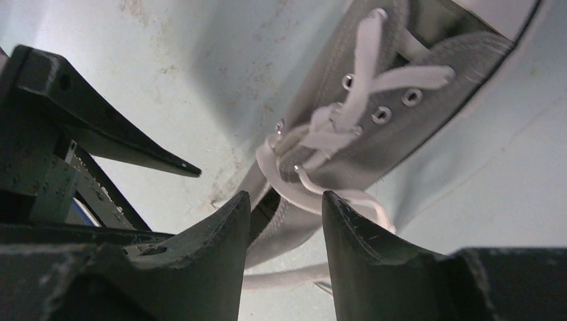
* **the shoe seen at [412, 55] L/R of the jaws:** Right.
* **the shoe seen at [412, 55] forward offset from fingertips along the gripper's pointing direction:** 4.6 cm.
